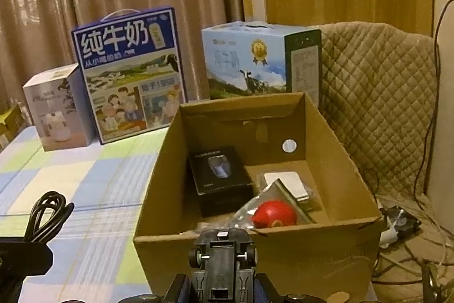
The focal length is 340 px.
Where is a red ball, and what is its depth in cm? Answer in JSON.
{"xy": [274, 213], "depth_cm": 33.0}
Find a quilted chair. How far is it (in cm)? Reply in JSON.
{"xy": [376, 100], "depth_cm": 82.8}
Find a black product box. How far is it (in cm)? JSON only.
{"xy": [221, 177], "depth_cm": 49.9}
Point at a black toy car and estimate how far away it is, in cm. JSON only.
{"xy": [221, 286], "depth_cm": 13.4}
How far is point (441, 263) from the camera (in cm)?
73.5
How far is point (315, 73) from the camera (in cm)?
69.1
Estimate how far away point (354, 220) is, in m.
0.262
